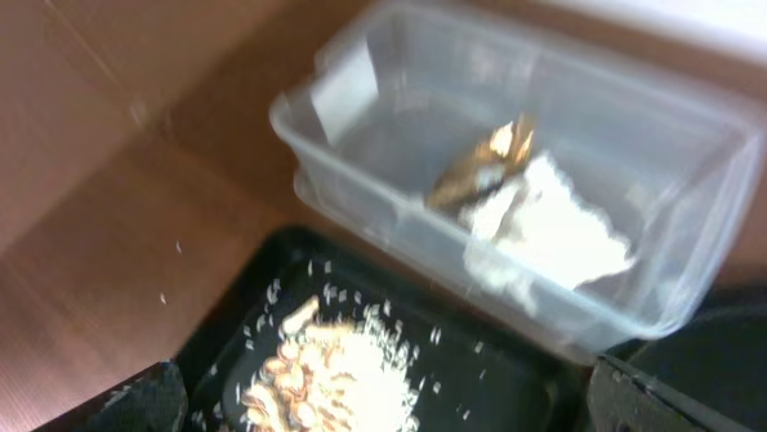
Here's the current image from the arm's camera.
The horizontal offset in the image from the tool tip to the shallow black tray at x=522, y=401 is 10cm to the right.
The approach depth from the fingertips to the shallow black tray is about 15cm.
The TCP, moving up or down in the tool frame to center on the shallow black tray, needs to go 18cm down.
